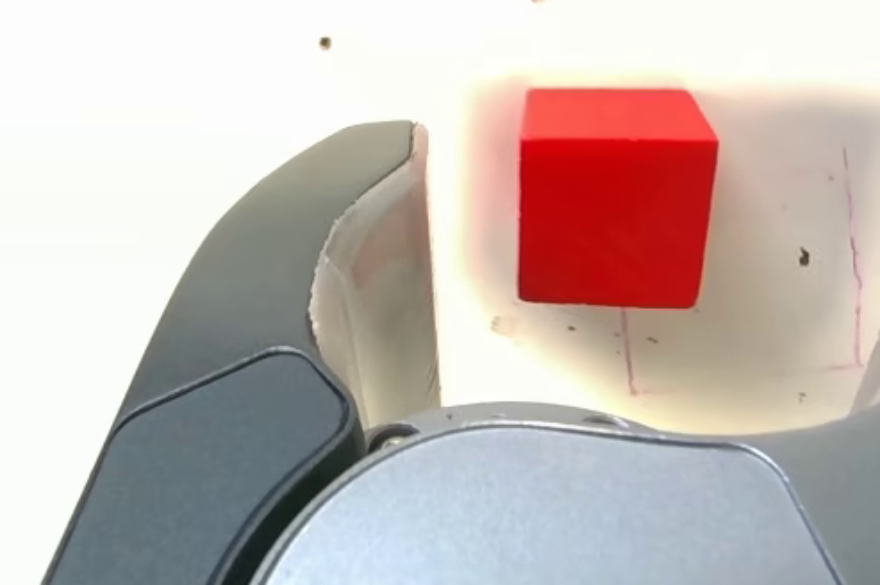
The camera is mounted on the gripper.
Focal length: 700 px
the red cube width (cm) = 4.0
